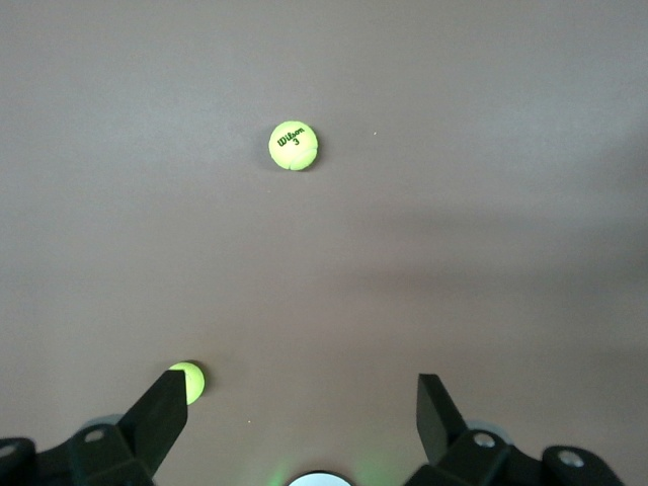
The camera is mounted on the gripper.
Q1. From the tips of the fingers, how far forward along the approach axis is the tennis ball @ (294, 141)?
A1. 38.6 centimeters

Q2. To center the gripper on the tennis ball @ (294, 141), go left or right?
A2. Left

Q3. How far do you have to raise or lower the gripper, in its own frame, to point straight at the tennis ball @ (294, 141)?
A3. Up: 17.3 centimeters

